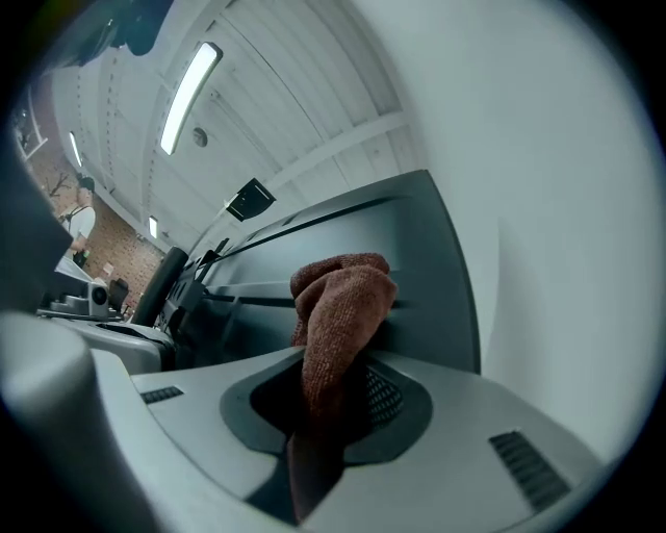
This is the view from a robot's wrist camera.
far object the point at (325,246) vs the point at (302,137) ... the point at (302,137)
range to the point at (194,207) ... 2079 millimetres
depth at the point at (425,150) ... 687 millimetres
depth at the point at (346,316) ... 81 millimetres
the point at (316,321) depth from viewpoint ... 85 millimetres
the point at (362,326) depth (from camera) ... 81 millimetres
